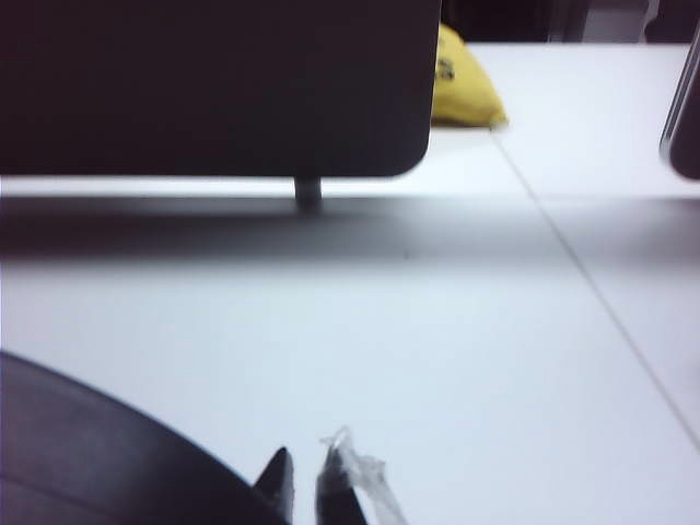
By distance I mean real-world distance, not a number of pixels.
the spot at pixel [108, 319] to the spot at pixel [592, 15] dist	3441 mm
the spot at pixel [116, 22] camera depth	347 mm
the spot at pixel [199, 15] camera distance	345 mm
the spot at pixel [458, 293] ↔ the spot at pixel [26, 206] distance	388 mm
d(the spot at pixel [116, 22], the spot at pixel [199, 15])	59 mm
